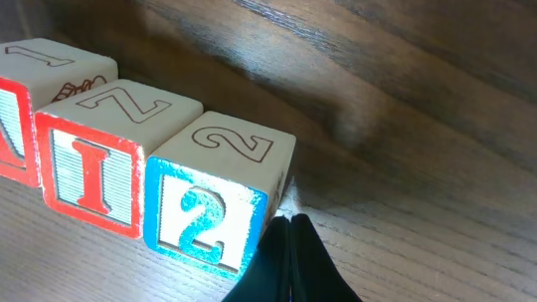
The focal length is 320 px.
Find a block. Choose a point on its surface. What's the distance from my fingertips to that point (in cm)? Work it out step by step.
Where the fingertips would meet: at (284, 239), depth ≈ 9.5 cm
Block: at (103, 128), depth ≈ 7.3 cm
Forward = object depth - fingertip depth = 7.3 - 9.5 = -2.2 cm
Right of the fingertips ≈ -4.1 cm
Down from the fingertips ≈ -3.3 cm
Straight-line distance = sqrt(forward^2 + right^2 + down^2) = sqrt((-2.2)^2 + (-4.1)^2 + (-3.3)^2) = 5.7 cm
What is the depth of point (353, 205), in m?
0.10
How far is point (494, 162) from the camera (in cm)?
8.5
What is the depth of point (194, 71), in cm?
9.5
